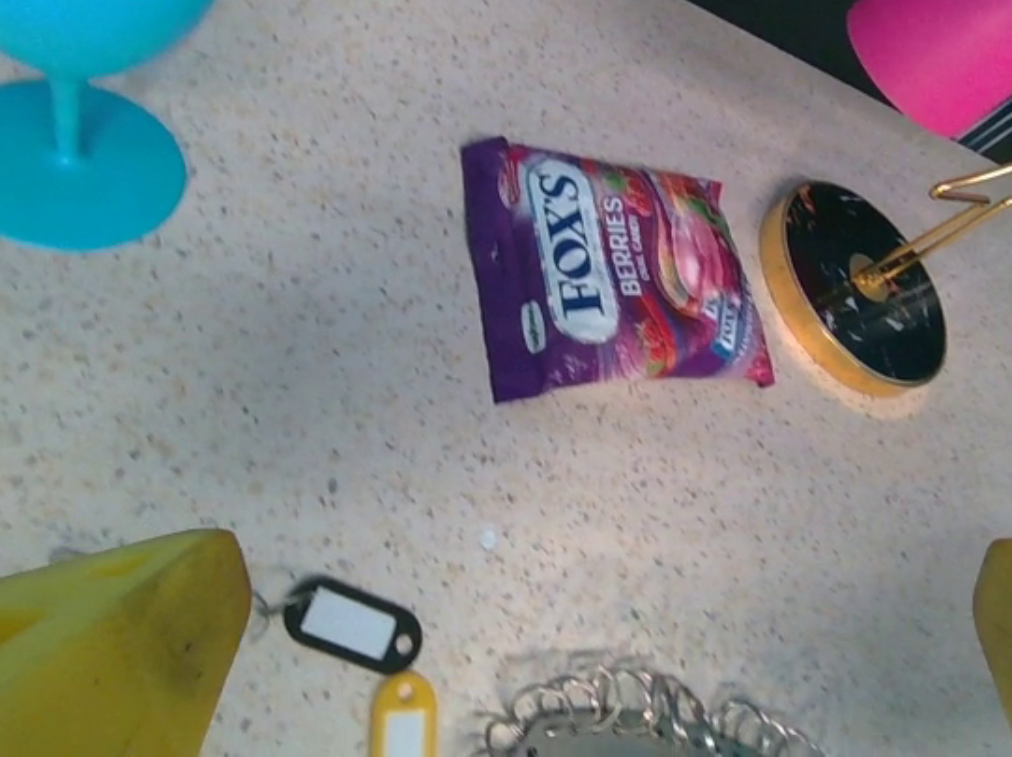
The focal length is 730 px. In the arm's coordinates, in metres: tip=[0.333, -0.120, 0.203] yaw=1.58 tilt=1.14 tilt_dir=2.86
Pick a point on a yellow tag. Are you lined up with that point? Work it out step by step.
Yellow tag: pixel (401, 720)
Spot straight below the gripper: (289, 695)
Offset right in the image ~ 0.037 m
Offset up in the image ~ -0.005 m
Image right, in the arm's axes = (cos(yaw), sin(yaw)) = (cos(1.58), sin(1.58)) = (-0.009, 1.000)
Image up, in the arm's axes = (-sin(yaw), cos(yaw)) = (-1.000, -0.009)
Move = offset right * image right + offset up * image up = 0.037 * (-0.009, 1.000) + (-0.005) * (-1.000, -0.009) = (0.005, 0.037) m
Goal = tip + move = (0.333, -0.120) + (0.005, 0.037) = (0.338, -0.083) m
Length of the move = sqrt(0.005**2 + 0.037**2) = 0.037 m
Lined up (within 0.02 m)? 0.037 >= 0.02, so no
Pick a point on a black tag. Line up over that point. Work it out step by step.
Black tag: pixel (352, 623)
Spot straight below the gripper: (289, 695)
Offset right in the image ~ 0.015 m
Offset up in the image ~ 0.023 m
Image right, in the arm's axes = (cos(yaw), sin(yaw)) = (cos(1.58), sin(1.58)) = (-0.009, 1.000)
Image up, in the arm's axes = (-sin(yaw), cos(yaw)) = (-1.000, -0.009)
Move = offset right * image right + offset up * image up = 0.015 * (-0.009, 1.000) + 0.023 * (-1.000, -0.009) = (-0.023, 0.015) m
Goal = tip + move = (0.333, -0.120) + (-0.023, 0.015) = (0.310, -0.105) m
Length of the move = sqrt((-0.023)**2 + 0.015**2) = 0.027 m
Lined up before moving (within 0.02 m)? 0.027 >= 0.02, so no
